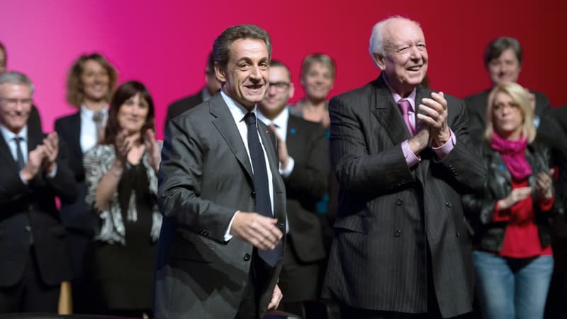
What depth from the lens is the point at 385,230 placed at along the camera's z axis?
17.9 feet

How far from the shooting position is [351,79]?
11523 mm

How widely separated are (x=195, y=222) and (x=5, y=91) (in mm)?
3511

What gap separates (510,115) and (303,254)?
1295mm

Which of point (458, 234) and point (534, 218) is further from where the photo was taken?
point (534, 218)

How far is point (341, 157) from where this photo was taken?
18.4 feet

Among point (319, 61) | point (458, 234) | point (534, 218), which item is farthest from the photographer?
point (319, 61)

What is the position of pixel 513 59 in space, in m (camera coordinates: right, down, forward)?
(1.30, -0.57, 9.26)

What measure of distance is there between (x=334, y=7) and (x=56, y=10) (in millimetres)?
1943

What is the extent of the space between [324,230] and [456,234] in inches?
122

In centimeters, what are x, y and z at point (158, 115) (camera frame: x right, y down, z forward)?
(-86, -30, 1124)

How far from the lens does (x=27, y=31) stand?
424 inches

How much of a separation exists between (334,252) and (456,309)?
0.54m

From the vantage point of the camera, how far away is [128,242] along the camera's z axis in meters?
7.54

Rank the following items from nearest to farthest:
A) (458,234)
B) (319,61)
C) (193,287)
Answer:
(193,287)
(458,234)
(319,61)

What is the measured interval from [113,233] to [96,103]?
6.96 ft

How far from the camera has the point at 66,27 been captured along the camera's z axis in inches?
429

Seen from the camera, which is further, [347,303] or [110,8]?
[110,8]

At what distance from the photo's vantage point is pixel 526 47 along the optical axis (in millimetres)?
11781

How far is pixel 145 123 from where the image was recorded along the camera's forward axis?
7914mm

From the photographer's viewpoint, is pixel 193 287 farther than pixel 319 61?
No

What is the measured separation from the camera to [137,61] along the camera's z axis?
11.0 m

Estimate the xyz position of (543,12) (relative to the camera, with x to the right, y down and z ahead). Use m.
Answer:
(1.88, -1.06, 11.84)
